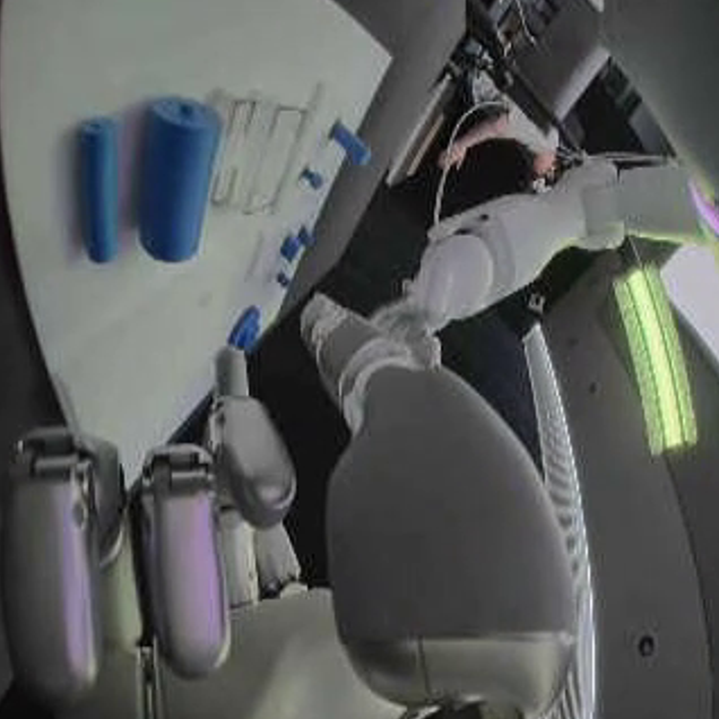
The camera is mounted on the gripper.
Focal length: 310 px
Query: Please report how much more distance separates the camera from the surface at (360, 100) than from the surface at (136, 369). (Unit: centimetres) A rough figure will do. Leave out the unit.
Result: 12
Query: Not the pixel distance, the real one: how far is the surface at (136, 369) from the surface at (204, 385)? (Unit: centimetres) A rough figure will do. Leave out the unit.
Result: 19
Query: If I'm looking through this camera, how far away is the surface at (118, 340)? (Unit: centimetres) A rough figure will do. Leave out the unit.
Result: 16
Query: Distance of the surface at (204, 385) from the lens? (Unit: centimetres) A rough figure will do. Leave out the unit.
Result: 37
